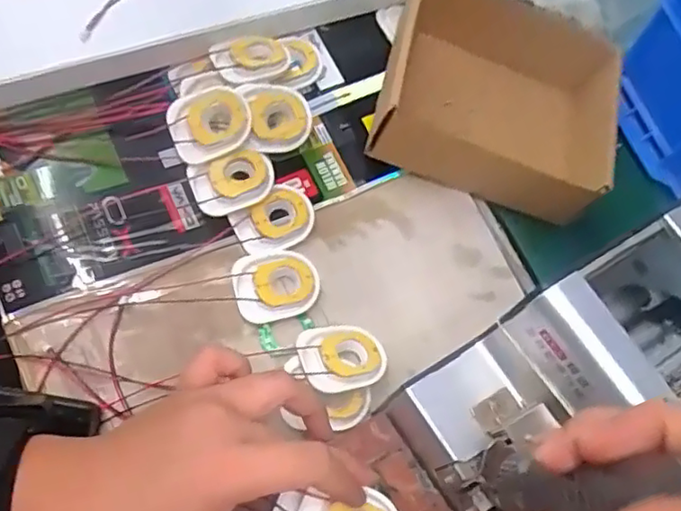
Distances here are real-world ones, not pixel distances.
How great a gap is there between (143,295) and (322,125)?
0.628ft

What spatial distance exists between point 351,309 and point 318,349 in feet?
0.161

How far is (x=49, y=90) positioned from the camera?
453mm

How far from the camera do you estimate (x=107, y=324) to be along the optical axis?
0.393m

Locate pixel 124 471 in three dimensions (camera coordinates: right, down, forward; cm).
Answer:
(-10.2, 10.1, 27.5)

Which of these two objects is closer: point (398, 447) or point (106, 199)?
point (398, 447)

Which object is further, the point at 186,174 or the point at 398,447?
the point at 186,174

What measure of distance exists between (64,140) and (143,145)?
5.7 cm

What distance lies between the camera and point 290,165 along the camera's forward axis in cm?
48.0

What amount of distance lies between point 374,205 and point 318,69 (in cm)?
11.9

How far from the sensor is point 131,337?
1.313 ft

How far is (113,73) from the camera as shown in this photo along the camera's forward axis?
18.24 inches

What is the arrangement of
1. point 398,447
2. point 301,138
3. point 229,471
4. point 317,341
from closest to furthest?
point 229,471 < point 398,447 < point 317,341 < point 301,138

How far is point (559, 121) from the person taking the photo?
0.550 metres

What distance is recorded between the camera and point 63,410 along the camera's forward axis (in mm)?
334

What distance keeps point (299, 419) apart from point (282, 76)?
265mm

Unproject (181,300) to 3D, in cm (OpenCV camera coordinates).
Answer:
(-10.7, 3.0, 40.9)

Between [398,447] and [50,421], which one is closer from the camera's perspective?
[50,421]

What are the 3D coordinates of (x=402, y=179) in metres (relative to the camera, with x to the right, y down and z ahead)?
(0.045, -0.054, 0.477)

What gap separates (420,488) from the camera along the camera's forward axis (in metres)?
0.347

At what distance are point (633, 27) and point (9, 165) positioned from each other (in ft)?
1.583

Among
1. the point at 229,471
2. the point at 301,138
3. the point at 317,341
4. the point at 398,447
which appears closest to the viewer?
the point at 229,471

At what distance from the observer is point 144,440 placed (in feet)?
0.958
